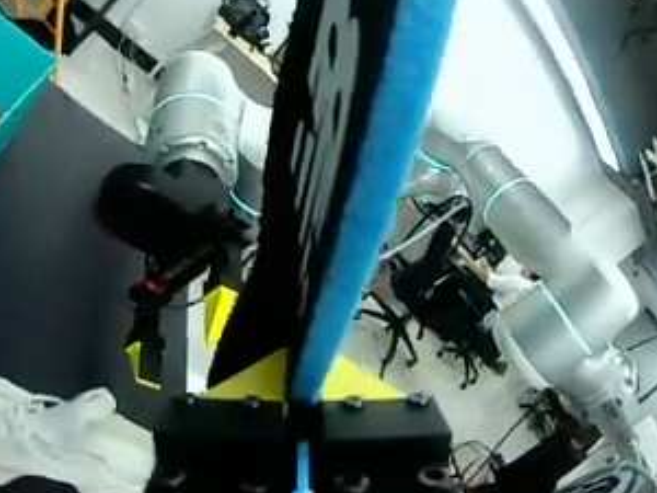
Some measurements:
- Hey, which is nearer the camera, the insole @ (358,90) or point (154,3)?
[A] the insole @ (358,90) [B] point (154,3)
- [A] the insole @ (358,90)
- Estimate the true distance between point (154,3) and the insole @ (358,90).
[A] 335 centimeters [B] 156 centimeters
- [A] 335 centimeters
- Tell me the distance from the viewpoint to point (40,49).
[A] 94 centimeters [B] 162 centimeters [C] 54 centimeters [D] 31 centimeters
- [C] 54 centimeters
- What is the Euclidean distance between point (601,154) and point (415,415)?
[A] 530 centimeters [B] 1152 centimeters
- [A] 530 centimeters
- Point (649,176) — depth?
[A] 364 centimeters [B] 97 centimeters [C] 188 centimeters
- [A] 364 centimeters
